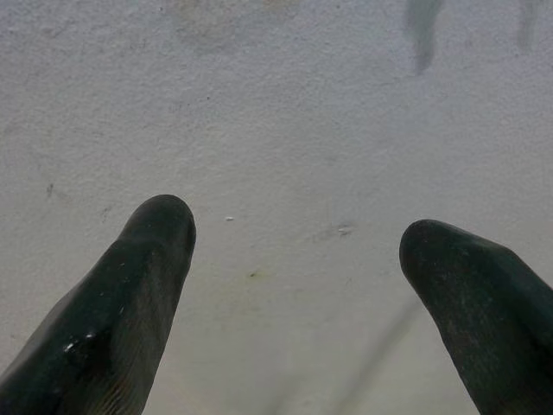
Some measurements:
What's the camera depth reading for the spot at pixel (320, 171)?
approx. 221 millimetres
What's the camera depth reading for the spot at pixel (123, 45)?
approx. 158 millimetres
What's the camera depth reading for the spot at pixel (295, 95)?
approx. 188 millimetres
What's the camera depth reading for the spot at pixel (390, 141)?
approx. 217 millimetres
What's the camera depth reading for the spot at pixel (256, 85)?
approx. 181 millimetres
What's the camera depth reading for the spot at pixel (348, 259)?
approx. 278 millimetres
